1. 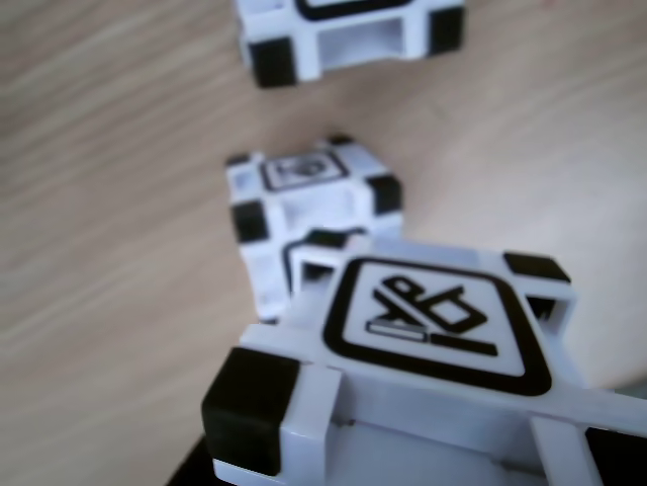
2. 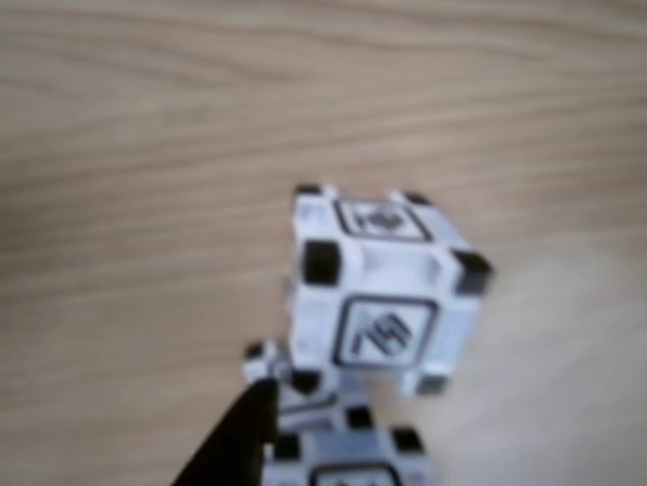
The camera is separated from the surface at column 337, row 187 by 0.12 m.
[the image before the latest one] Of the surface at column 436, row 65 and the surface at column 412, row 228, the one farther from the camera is the surface at column 412, row 228.
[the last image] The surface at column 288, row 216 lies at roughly 0.12 m from the camera.
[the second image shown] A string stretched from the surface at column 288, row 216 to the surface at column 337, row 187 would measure 0.03 m.
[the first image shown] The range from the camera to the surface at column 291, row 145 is 0.12 m.
